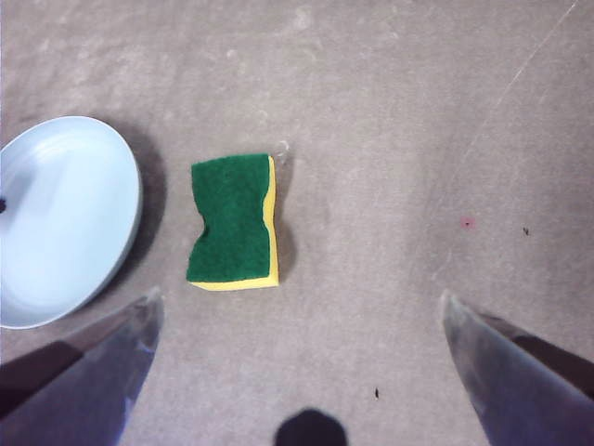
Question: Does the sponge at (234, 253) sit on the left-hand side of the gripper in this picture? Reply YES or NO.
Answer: YES.

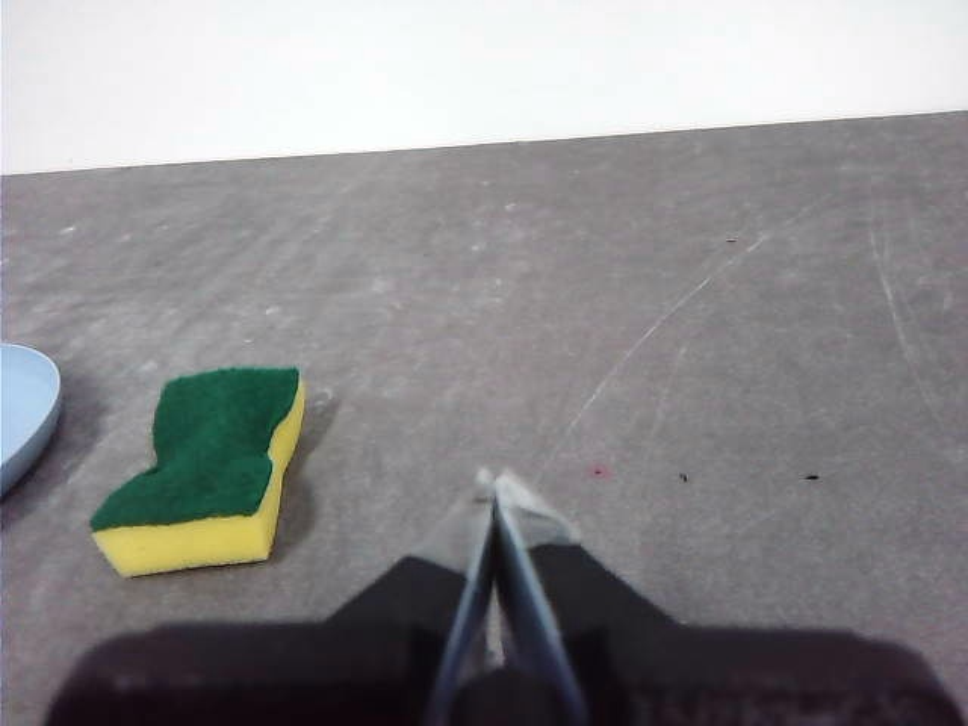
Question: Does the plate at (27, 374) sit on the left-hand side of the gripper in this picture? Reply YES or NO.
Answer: YES.

